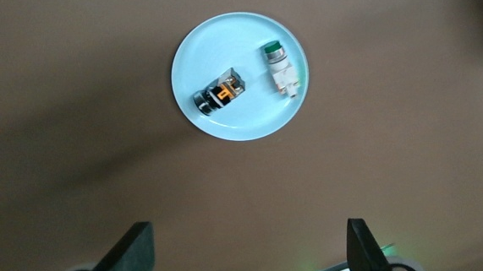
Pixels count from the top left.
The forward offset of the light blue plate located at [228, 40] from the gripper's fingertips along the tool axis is 286 mm.
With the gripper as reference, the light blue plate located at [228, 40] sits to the left.
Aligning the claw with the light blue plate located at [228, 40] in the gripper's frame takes 50 mm left and 121 mm up.
